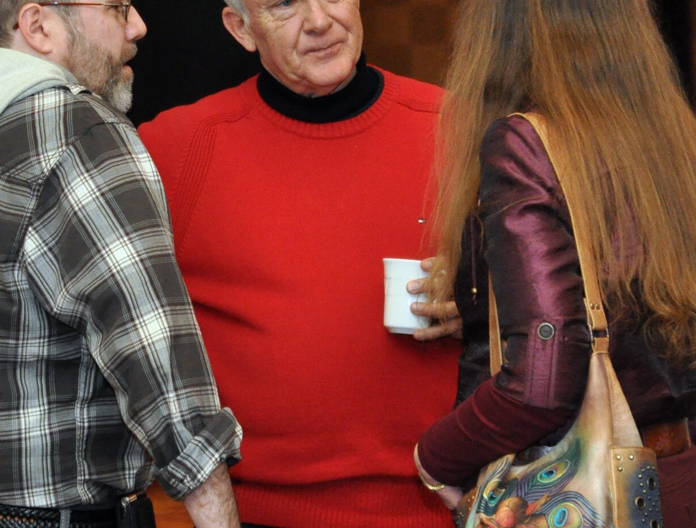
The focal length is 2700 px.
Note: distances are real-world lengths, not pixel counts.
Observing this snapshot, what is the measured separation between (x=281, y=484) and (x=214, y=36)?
14576 mm

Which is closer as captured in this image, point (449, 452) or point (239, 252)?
point (449, 452)

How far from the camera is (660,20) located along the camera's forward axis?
147 inches

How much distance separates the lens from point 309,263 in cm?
387

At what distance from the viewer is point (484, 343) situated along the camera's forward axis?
10.6 feet

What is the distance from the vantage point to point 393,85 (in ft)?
13.7

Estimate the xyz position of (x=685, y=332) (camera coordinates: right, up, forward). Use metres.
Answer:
(0.37, -0.07, 2.95)

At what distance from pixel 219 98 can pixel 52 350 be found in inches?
46.2

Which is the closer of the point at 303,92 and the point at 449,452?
the point at 449,452

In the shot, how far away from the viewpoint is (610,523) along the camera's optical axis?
280 centimetres

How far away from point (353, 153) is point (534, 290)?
3.75 feet

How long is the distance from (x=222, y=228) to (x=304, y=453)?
362mm

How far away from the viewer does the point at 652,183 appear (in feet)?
9.73

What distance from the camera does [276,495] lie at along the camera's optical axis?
3879 millimetres

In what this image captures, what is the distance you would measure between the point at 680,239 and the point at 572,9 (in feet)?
1.00

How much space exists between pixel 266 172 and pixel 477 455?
1.02m

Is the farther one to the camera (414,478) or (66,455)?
(414,478)

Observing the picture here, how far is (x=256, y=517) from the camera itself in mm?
3919

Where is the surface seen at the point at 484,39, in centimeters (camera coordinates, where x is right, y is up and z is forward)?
(16, 26, 318)

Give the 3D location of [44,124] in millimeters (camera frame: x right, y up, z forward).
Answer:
(-344, 158, 3050)

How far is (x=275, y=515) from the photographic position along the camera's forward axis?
3.88m
